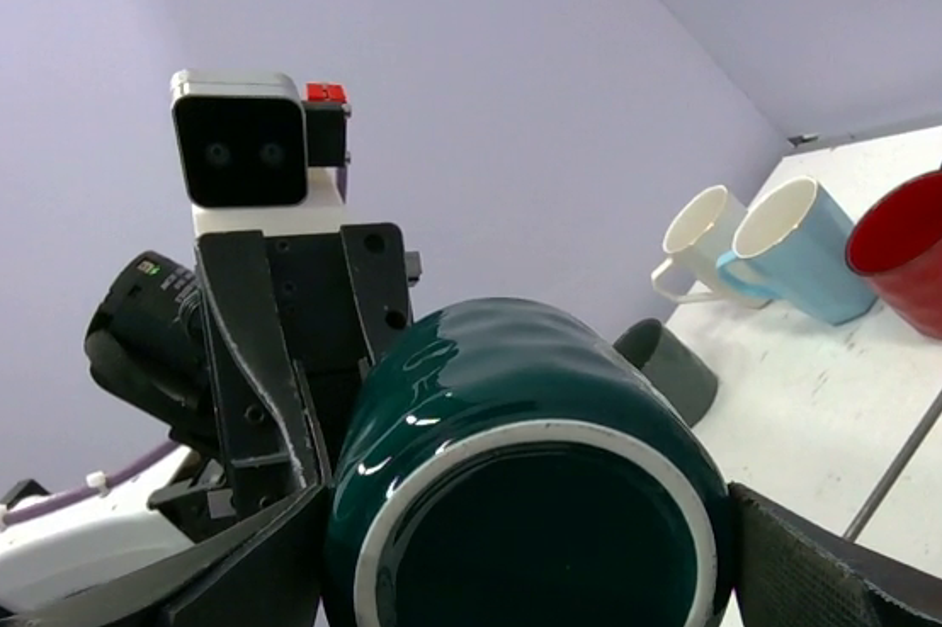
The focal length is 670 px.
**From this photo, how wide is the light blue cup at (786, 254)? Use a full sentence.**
The real width of the light blue cup at (786, 254) is roughly 3.3 inches.

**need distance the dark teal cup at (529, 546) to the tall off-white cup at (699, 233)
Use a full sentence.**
A straight line from the dark teal cup at (529, 546) to the tall off-white cup at (699, 233) would be 23.4 inches long.

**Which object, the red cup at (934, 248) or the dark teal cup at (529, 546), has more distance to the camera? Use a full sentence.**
Measured from the camera, the farther of the red cup at (934, 248) and the dark teal cup at (529, 546) is the red cup.

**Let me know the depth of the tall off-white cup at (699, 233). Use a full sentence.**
From the lens, the tall off-white cup at (699, 233) is about 25.9 inches away.

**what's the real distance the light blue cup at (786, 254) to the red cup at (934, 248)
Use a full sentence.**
A straight line from the light blue cup at (786, 254) to the red cup at (934, 248) would be 4.7 inches long.

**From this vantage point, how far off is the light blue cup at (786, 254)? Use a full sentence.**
The light blue cup at (786, 254) is at a depth of 20.4 inches.

